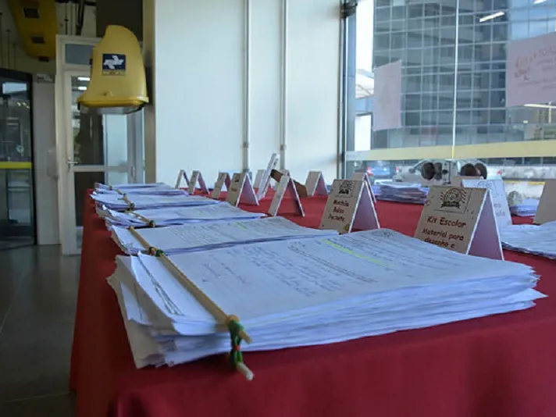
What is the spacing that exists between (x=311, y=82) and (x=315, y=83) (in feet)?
0.16

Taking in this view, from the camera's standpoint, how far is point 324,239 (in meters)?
0.81

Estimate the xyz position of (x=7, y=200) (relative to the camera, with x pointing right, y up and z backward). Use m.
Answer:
(-3.46, 0.10, -6.56)

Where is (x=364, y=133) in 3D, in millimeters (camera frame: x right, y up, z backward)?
(739, 639, -4416)

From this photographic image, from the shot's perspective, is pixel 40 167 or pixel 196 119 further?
pixel 40 167

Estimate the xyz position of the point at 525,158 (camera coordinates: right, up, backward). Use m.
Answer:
(1.41, 0.28, -2.96)

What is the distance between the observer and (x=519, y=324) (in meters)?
0.50

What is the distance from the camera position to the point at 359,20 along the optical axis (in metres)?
4.42

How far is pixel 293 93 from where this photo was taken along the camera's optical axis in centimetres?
418

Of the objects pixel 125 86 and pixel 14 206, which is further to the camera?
pixel 14 206

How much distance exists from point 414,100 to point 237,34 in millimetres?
1442

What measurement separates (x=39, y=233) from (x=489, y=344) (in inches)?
272

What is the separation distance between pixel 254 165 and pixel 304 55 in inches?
39.6

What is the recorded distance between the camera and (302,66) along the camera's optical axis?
4232mm

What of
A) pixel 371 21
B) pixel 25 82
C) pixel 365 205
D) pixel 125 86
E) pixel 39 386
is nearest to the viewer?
pixel 365 205

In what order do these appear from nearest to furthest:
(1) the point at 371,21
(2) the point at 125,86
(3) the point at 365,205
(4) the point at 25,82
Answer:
(3) the point at 365,205 < (2) the point at 125,86 < (1) the point at 371,21 < (4) the point at 25,82

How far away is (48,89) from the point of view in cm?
643

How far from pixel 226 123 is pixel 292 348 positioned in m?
3.66

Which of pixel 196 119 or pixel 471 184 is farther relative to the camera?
pixel 196 119

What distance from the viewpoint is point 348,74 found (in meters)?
4.47

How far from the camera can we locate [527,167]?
2958 millimetres

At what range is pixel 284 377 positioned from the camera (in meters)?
0.40

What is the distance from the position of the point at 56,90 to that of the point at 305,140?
2.71 m
